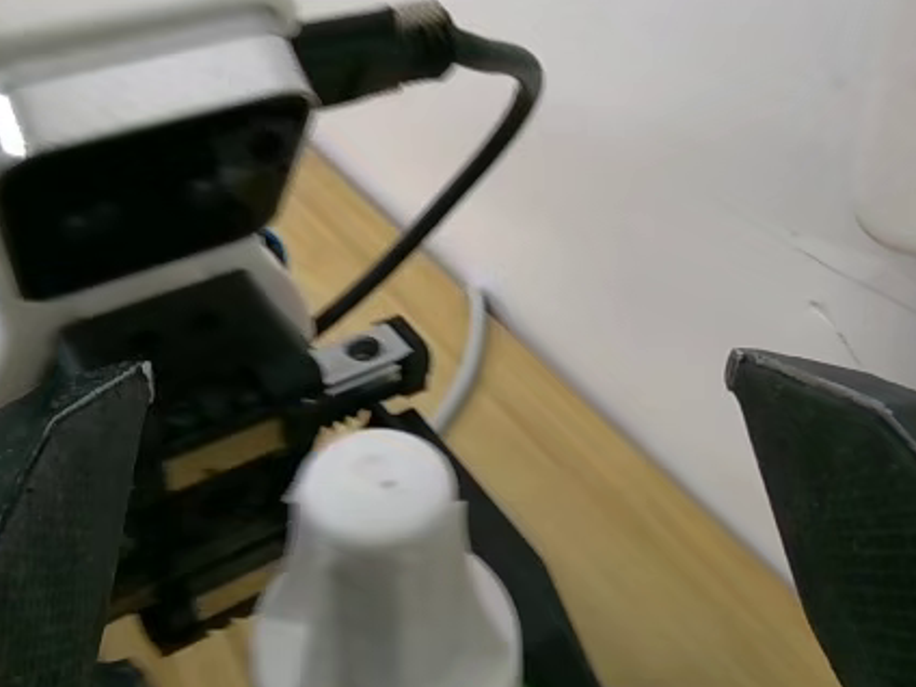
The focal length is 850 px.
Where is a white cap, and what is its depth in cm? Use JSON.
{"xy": [385, 556], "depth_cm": 9.8}
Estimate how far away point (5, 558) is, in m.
0.065
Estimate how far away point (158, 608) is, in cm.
15.7
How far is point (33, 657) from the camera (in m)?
0.068
